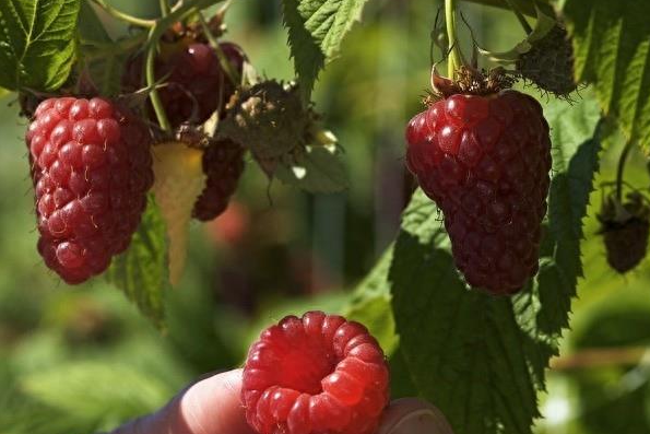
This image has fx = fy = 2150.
Is the raspberry near (483, 175) nearer to the point the photo was taken from than pixel (224, 426)? (yes/no)
=> yes
For this image, determine the depth of pixel (291, 350). Tell me briefly.
=> 29.2 centimetres.
What is the depth value of pixel (441, 168)? Tell me briefly.
=> About 27.2 centimetres from the camera.
Estimate how far from the lens pixel (406, 267) is. Tell me briefly.
=> Roughly 30.7 centimetres from the viewpoint.
Measure the straight-line distance from the raspberry near (483, 175) to pixel (291, 350). Tell me briefly.
=> ~3.9 centimetres
